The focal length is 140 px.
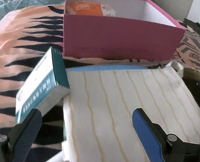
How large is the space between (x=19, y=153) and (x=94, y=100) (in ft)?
0.323

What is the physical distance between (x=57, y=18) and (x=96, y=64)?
272 mm

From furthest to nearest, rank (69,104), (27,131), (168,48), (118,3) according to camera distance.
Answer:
(118,3) > (168,48) > (69,104) > (27,131)

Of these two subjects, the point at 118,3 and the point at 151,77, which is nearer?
the point at 151,77

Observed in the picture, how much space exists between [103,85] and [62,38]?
0.231m

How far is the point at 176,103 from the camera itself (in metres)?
0.169

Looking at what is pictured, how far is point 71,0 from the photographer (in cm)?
39.2

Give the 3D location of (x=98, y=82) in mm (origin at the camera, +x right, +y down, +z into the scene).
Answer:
(-1, 2, 166)

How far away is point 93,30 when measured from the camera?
25.3 centimetres

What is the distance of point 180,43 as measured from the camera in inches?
17.86

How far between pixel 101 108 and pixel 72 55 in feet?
0.589

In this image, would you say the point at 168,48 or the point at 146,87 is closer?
the point at 146,87

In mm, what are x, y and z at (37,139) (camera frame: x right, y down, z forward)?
(-88, 87, 172)

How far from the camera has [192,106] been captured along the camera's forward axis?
0.165 m

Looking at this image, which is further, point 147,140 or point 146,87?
point 146,87

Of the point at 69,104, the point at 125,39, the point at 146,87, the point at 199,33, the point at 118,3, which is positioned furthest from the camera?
the point at 199,33

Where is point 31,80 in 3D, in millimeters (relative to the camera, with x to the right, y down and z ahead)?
(-96, 0, 179)

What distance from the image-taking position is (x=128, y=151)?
12.1 centimetres

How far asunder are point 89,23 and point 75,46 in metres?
0.059

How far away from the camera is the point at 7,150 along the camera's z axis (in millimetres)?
58

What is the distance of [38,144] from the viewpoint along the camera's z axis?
0.167 m

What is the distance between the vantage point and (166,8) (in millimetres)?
1878
